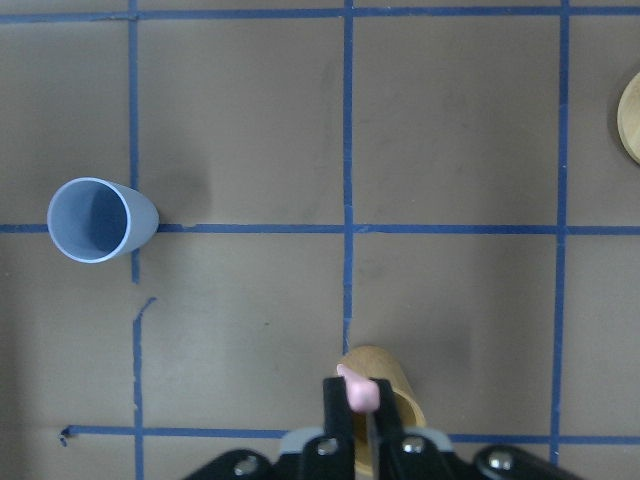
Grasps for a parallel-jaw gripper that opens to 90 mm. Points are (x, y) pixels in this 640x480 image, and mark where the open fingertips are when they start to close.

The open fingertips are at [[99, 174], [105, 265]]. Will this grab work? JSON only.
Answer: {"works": true}

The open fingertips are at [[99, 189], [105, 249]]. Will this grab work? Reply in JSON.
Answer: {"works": false, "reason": "too_narrow"}

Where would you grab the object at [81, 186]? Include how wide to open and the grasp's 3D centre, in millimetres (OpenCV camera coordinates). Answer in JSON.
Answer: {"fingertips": [[101, 174], [107, 264]], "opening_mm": 90, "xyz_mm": [-219, -17, 457]}

